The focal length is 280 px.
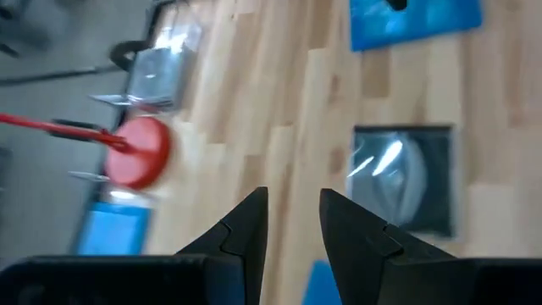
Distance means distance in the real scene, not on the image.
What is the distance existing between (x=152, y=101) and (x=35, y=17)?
3.52 m

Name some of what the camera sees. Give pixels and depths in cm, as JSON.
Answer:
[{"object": "white swirl", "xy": [403, 177], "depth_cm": 35.0}]

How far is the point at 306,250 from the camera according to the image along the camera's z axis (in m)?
0.37

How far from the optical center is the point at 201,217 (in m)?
0.45

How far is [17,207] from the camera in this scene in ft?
6.86

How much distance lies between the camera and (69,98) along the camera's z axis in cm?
232.5

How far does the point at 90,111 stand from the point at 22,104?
1.03m

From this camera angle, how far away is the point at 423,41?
1.333 ft

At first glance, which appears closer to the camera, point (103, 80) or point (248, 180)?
point (248, 180)

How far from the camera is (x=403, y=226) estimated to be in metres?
0.33

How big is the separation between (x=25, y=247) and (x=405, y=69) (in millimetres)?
2579

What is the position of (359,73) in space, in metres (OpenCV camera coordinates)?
(0.136, -0.129, 0.430)

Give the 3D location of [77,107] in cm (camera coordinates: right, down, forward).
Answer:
(-161.5, -39.8, 224.2)

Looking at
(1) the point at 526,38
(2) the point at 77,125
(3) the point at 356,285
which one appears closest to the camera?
(3) the point at 356,285

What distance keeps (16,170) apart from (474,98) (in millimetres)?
3061

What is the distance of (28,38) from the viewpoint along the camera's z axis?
2871mm

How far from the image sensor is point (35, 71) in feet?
8.85

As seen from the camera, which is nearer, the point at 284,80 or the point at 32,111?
the point at 284,80
